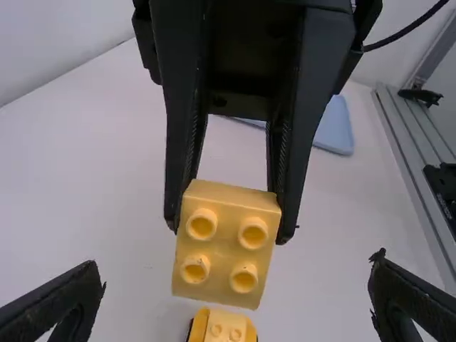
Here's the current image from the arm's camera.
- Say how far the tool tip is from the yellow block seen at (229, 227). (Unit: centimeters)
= 1.9
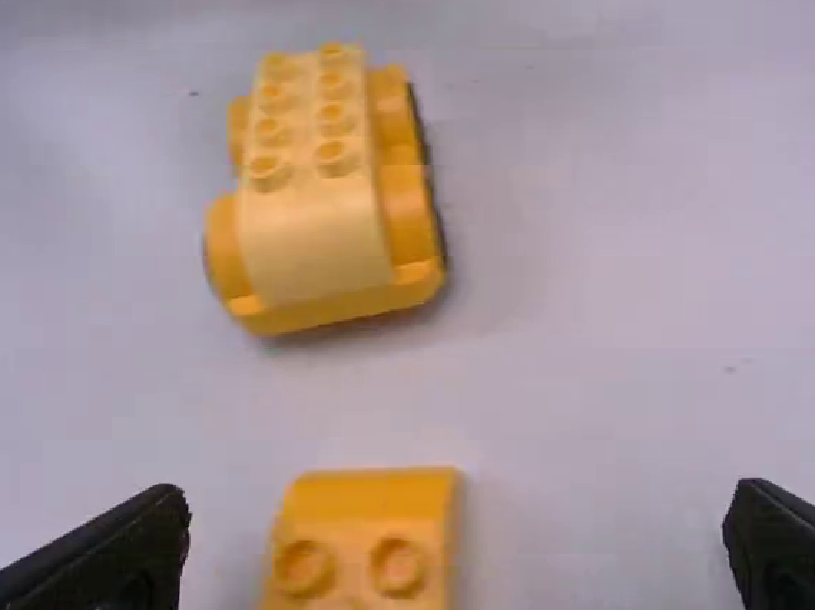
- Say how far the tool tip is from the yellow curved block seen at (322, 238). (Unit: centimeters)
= 7.0
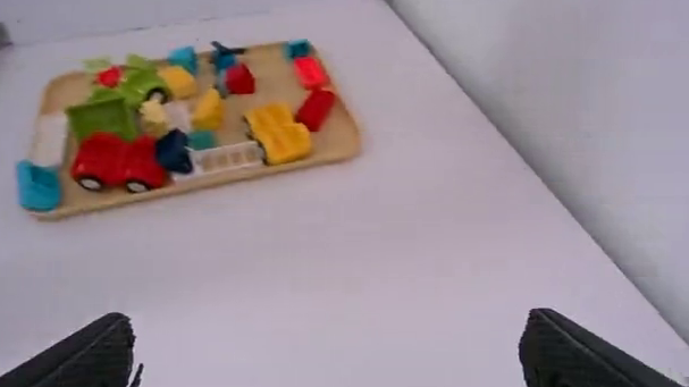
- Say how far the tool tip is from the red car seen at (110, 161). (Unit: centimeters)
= 43.7
